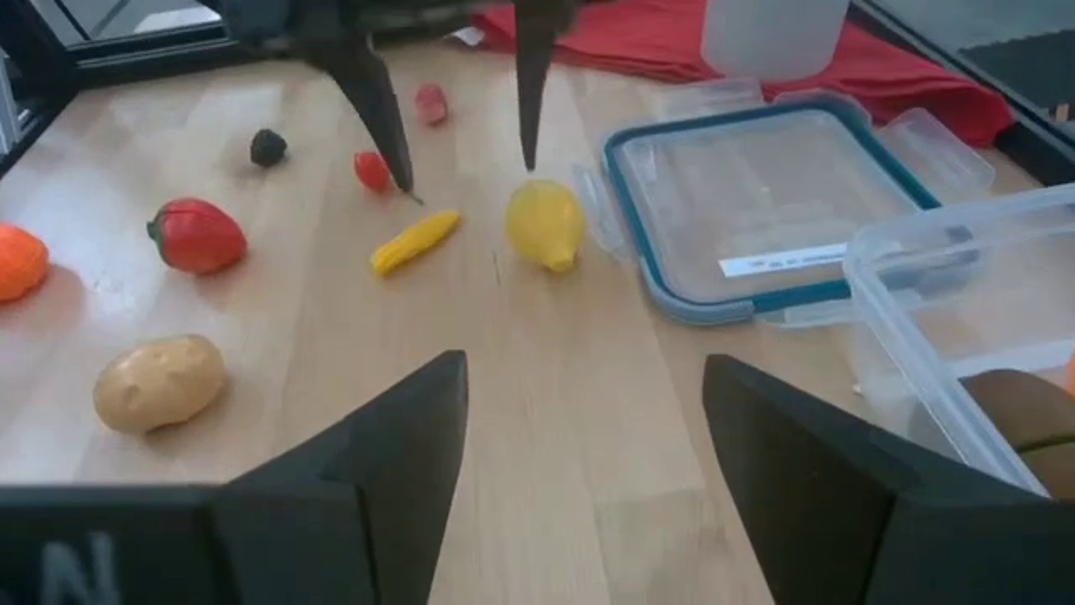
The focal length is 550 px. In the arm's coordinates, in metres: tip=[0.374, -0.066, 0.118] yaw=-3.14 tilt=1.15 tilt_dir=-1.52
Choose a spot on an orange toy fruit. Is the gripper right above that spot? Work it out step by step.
Orange toy fruit: at (27, 269)
Spot straight below the gripper: (602, 596)
Error right in the image ≈ -0.339 m
Error up in the image ≈ 0.185 m
Image right, in the arm's axes = (cos(yaw), sin(yaw)) = (cos(-3.14), sin(-3.14)) = (-1.000, -0.002)
Image up, in the arm's axes = (-sin(yaw), cos(yaw)) = (0.002, -1.000)
Move = error right × image right + error up × image up = -0.339 × (-1.000, -0.002) + 0.185 × (0.002, -1.000) = (0.339, -0.184) m
New position = tip + move = (0.374, -0.066) + (0.339, -0.184) = (0.713, -0.250) m
Distance to move = √(0.339² + (-0.184)²) = 0.386 m
Lined up (within 0.02 m)? 0.386 ≥ 0.02, so no
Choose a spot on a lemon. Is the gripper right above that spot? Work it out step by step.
Lemon: at (543, 217)
Spot straight below the gripper: (602, 596)
Error right in the image ≈ -0.017 m
Error up in the image ≈ 0.169 m
Image right, in the arm's axes = (cos(yaw), sin(yaw)) = (cos(-3.14), sin(-3.14)) = (-1.000, -0.002)
Image up, in the arm's axes = (-sin(yaw), cos(yaw)) = (0.002, -1.000)
Move = error right × image right + error up × image up = -0.017 × (-1.000, -0.002) + 0.169 × (0.002, -1.000) = (0.017, -0.169) m
New position = tip + move = (0.374, -0.066) + (0.017, -0.169) = (0.391, -0.235) m
Distance to move = √(0.017² + (-0.169)²) = 0.170 m
Lined up (within 0.02 m)? 0.170 ≥ 0.02, so no
